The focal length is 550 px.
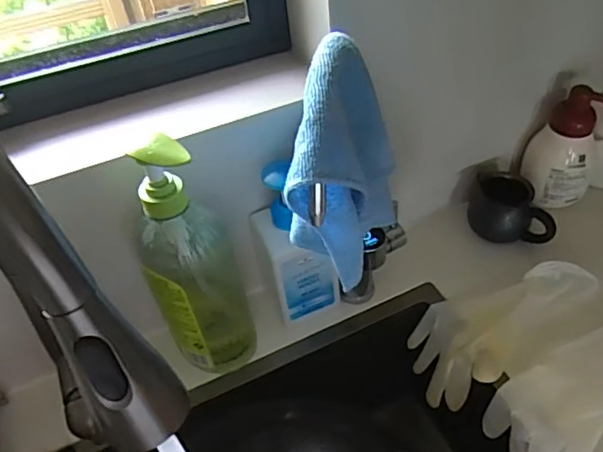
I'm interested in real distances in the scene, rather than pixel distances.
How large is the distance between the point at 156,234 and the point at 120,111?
0.558 feet

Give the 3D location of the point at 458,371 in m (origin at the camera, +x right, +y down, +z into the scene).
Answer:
(0.169, 0.157, 0.581)

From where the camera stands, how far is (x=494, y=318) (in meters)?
0.587

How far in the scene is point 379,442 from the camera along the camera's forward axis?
596mm

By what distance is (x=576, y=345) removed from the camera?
1.751ft

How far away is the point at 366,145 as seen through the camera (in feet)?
1.287

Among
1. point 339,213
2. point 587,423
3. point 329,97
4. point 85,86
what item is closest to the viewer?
point 329,97

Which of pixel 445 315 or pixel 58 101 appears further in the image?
pixel 445 315

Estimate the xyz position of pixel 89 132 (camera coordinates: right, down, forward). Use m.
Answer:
(-0.210, -0.093, 0.566)

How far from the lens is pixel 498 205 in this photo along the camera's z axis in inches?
25.47

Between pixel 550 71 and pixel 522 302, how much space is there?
287 millimetres

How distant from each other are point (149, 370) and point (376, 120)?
239 millimetres

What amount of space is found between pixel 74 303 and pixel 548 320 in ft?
1.637

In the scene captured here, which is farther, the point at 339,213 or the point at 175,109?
the point at 175,109

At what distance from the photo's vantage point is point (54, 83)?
1.723 feet

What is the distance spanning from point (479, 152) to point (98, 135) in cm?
46.8

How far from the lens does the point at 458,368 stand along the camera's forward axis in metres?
0.580

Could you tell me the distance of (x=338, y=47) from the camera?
1.174 ft

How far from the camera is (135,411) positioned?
304 mm

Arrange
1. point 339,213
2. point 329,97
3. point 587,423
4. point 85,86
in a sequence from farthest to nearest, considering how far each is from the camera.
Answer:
point 85,86
point 587,423
point 339,213
point 329,97

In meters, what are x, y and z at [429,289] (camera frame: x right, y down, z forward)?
(0.151, 0.075, 0.642)

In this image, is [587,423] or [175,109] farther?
[175,109]

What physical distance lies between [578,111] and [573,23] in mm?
177
